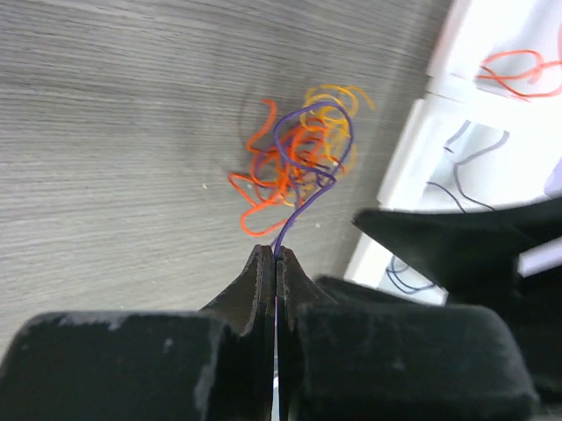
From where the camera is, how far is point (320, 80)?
22.9 cm

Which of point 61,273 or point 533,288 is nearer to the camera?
point 533,288

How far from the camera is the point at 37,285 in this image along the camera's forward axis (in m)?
0.192

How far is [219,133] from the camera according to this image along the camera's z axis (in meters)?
0.208

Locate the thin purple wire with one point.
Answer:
(294, 215)

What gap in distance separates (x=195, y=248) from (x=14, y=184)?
113 millimetres

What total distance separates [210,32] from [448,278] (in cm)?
19.8

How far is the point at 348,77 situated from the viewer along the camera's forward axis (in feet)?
0.792

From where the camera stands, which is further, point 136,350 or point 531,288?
point 531,288

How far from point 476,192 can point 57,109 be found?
1.342 feet

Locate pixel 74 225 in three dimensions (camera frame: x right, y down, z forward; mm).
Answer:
(-113, 7, 186)

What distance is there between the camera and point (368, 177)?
0.318 m

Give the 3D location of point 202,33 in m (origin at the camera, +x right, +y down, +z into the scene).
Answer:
(-0.040, -0.090, 0.172)

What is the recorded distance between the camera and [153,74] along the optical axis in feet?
0.554

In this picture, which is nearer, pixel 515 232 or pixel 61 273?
pixel 515 232

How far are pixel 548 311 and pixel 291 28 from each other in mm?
193

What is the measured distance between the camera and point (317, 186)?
0.275m

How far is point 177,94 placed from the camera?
0.595 feet
